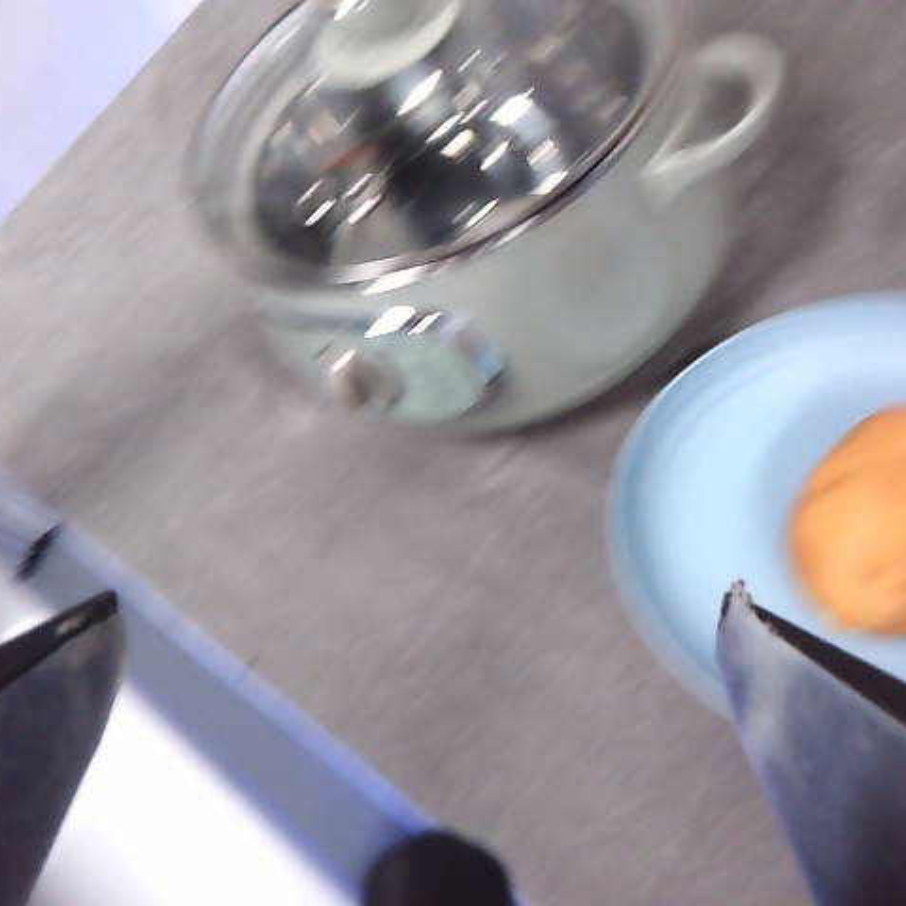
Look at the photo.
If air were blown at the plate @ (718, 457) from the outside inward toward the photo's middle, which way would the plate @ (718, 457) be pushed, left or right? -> Left
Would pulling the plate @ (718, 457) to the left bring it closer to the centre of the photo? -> Yes
